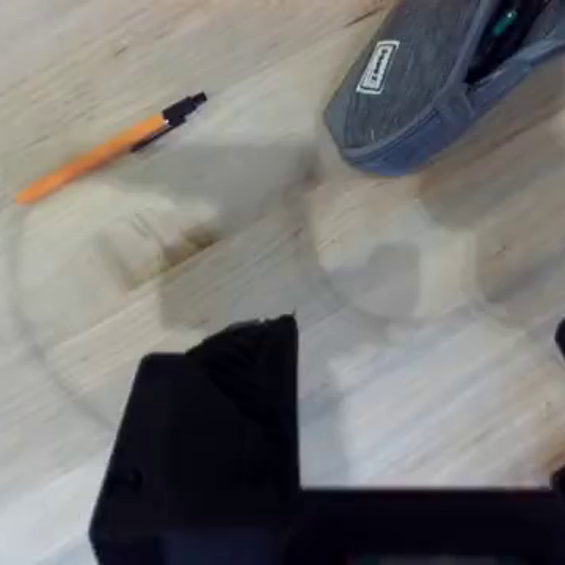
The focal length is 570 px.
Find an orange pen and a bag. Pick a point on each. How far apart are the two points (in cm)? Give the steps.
Orange pen: at (159, 124), depth ≈ 39.7 cm
Bag: at (455, 49), depth ≈ 34.5 cm
Gap in the image plane ≈ 19.4 cm
Depth gap = 39.7 − 34.5 = 5.2 cm
Straight-line distance = √(gap in the image plane² + depth gap²) = √(19.4² + 5.2²) = 20.1 cm
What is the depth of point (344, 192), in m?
0.43
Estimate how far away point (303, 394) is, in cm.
44.6
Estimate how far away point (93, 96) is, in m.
0.39
